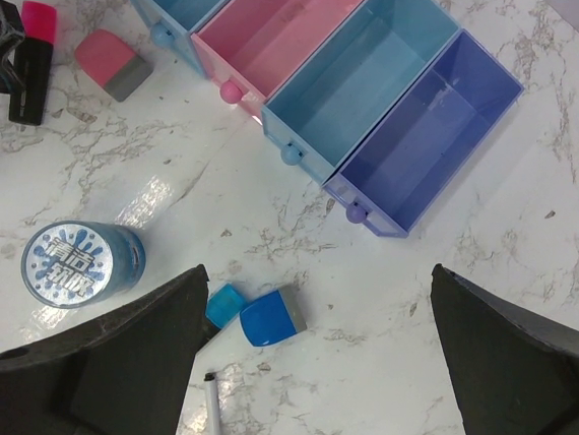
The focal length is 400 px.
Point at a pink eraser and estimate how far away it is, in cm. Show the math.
Pixel: (105, 57)
Opposite edges: (94, 81), (127, 45)
Size in pixels = √((127 - 94)² + (81 - 45)²) = 49 px
True size ≈ 4.2 cm
Distance from the camera = focal length × true size / size in pixels = 400 × 4.2 / 49 = 34.3 cm
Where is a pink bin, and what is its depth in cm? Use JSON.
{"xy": [258, 40], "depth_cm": 37.5}
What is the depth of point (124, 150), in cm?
35.9
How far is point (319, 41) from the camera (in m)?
0.38
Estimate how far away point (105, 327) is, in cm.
9.1
